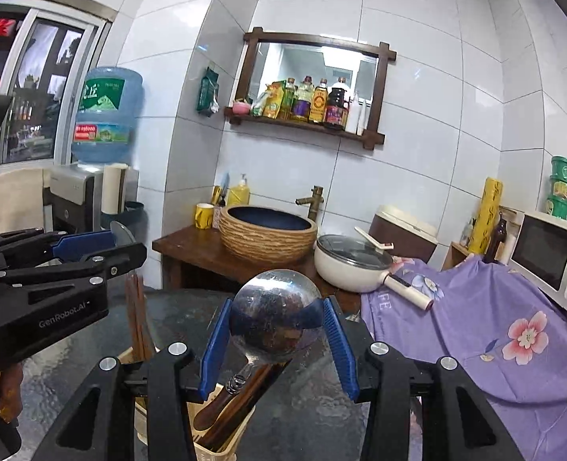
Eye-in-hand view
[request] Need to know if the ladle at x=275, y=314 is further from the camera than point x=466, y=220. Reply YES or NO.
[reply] NO
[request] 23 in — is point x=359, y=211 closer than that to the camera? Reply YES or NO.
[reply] NO
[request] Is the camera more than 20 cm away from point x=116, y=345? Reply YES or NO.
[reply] YES
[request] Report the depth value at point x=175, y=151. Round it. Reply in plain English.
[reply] Looking through the camera, point x=175, y=151 is about 87 cm away.
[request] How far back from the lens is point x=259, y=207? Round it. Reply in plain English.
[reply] The camera sees point x=259, y=207 at a depth of 110 cm.
